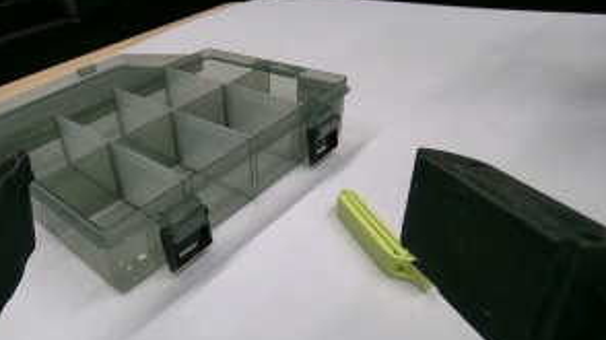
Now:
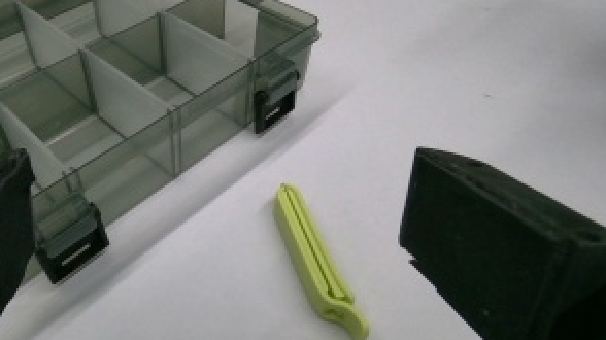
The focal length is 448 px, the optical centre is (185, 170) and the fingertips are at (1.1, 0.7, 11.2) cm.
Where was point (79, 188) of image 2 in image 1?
[192, 190]
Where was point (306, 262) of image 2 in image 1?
[372, 236]
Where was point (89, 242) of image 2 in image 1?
[197, 240]
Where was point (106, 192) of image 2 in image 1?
[207, 201]
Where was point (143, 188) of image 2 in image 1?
[228, 207]
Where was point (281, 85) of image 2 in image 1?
[327, 123]
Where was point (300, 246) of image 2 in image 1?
[365, 226]
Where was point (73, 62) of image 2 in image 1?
[164, 122]
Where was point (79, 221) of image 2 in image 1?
[196, 214]
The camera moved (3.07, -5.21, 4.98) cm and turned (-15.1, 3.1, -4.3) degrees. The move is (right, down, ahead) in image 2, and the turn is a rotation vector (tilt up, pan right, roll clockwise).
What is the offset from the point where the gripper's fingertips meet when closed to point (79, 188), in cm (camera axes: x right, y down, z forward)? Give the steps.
Match in image 1: (192, 190)
Lens distortion: small
Corrected for the turn = (192, 190) rotated by (15.1, -3.1, 4.3) degrees = (170, 70)
Parallax in y = 70 − 188 = -118 px
Pixels from centre = 70 − 170 = -100 px
Depth = (focal length × move down − pixels from centre × move ahead) ÷ parallax = (448 × (-5.21) − (-100) × 4.98) ÷ (-118) = (-2334.08 − (-498)) ÷ (-118) = -1836.08 ÷ (-118) = 15.6 cm
Right of the camera = (x − centre x) × depth ÷ focal length = (79 − 185) × 15.6 ÷ 448 = -3.7 cm
Down from the camera = (y − centre y) × depth ÷ focal length = (188 − 170) × 15.6 ÷ 448 = 0.6 cm
From the fingertips = (right, down, depth) − fingertips = (-3.7, 0.6, 15.6) − (1.1, 0.7, 11.2) = (-4.8, -0.1, 4.4) cm
If I closed now, would that point be between the fingertips? no
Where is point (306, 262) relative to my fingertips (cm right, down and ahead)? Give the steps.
Match in image 1: (372, 236)
Lens distortion: small
Corrected for the turn = (372, 236) rotated by (15.1, -3.1, 4.3) degrees = (342, 130)
Parallax in y = 130 − 262 = -132 px
Pixels from centre = 130 − 170 = -40 px
Depth = (focal length × move down − pixels from centre × move ahead) ÷ parallax = (448 × (-5.21) − (-40) × 4.98) ÷ (-132) = (-2334.08 − (-199.2)) ÷ (-132) = -2134.88 ÷ (-132) = 16.2 cm
Right of the camera = (x − centre x) × depth ÷ focal length = (306 − 185) × 16.2 ÷ 448 = 4.4 cm
Down from the camera = (y − centre y) × depth ÷ focal length = (262 − 170) × 16.2 ÷ 448 = 3.3 cm
From the fingertips = (right, down, depth) − fingertips = (4.4, 3.3, 16.2) − (1.1, 0.7, 11.2) = (3.3, 2.6, 5.0) cm
If I closed now, would that point be between the fingertips? no
